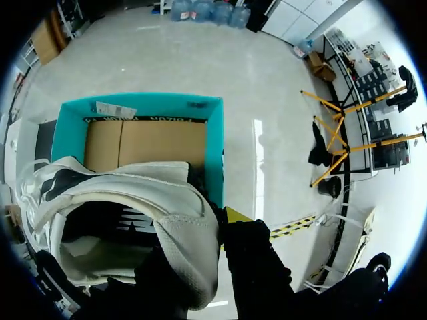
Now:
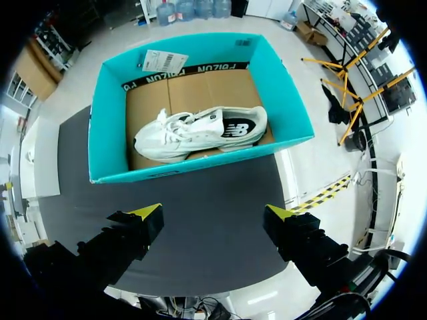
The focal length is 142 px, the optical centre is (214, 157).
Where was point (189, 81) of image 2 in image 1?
[141, 127]
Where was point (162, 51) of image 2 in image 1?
[110, 103]
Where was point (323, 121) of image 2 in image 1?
[302, 160]
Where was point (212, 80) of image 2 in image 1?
[163, 130]
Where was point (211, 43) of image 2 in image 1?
[158, 102]
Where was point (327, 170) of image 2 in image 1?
[291, 208]
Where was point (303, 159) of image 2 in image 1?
[268, 194]
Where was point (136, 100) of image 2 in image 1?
[95, 136]
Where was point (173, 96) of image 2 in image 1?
[123, 143]
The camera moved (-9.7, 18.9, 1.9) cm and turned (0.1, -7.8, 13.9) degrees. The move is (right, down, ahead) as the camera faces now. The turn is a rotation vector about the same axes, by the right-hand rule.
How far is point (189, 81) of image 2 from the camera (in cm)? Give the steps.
In image 1: (141, 127)
Lens distortion: too large to triangulate
Depth by eye ≈ 36.6 cm
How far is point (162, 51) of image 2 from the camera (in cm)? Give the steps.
In image 1: (110, 103)
Lens distortion: too large to triangulate
Depth by eye ≈ 24.9 cm
